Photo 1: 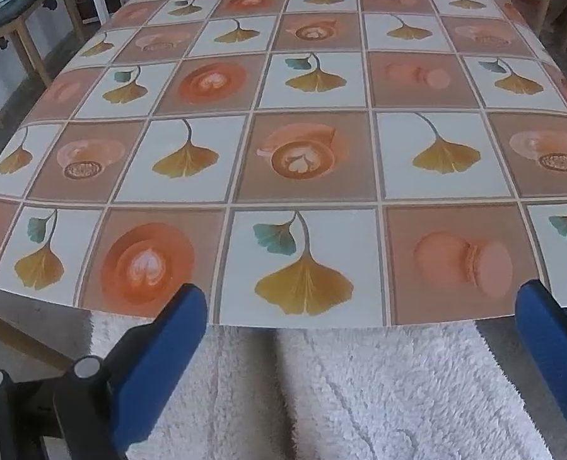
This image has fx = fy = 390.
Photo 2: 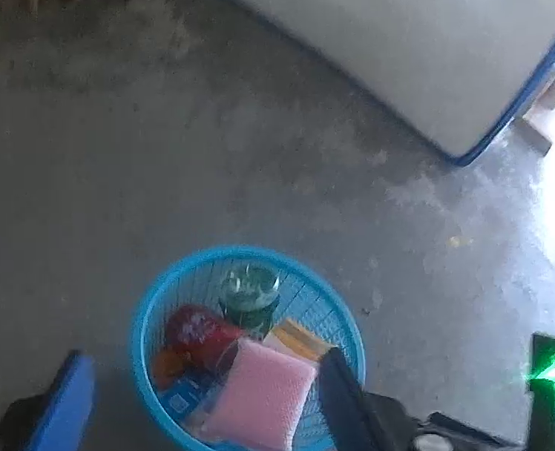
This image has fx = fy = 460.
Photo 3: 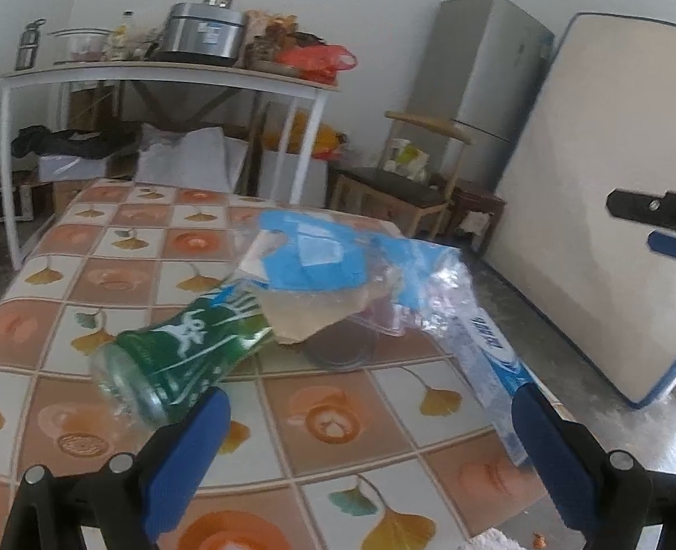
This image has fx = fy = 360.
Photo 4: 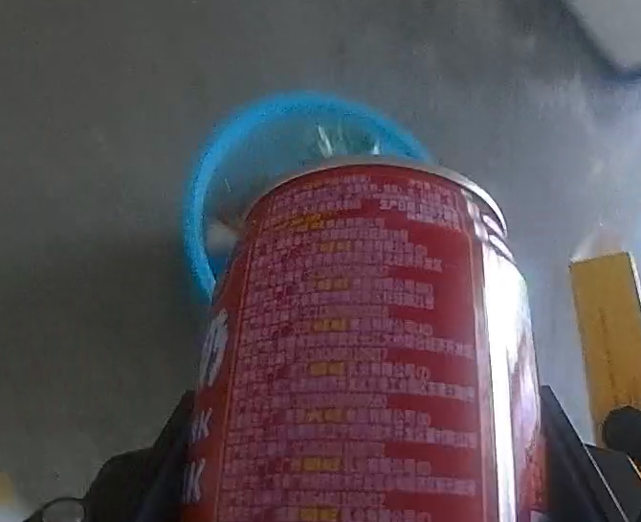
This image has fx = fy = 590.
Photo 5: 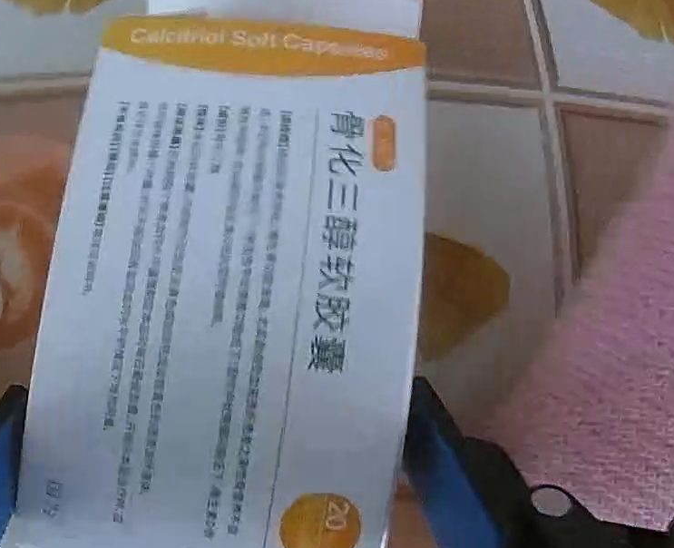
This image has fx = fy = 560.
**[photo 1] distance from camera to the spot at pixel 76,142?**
It's about 32.0 cm away.

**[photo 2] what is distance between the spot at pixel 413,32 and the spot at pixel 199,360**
Around 101.9 cm, point to point.

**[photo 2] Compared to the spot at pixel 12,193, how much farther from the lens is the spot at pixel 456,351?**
by 12.7 cm

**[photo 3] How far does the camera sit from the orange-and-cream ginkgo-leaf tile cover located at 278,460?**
Estimated at 21.3 cm.

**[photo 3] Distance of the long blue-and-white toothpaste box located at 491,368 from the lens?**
That's 29.8 cm.

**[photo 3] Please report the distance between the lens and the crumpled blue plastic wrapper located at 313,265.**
It's about 26.0 cm away.

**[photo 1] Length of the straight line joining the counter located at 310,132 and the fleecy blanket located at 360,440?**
Looks like 21.9 cm.

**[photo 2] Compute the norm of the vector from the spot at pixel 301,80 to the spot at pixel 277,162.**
I'd say 36.0 cm.

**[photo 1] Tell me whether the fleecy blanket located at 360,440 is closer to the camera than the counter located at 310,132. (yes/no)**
Yes

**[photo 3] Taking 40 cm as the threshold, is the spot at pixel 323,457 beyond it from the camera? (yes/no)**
No

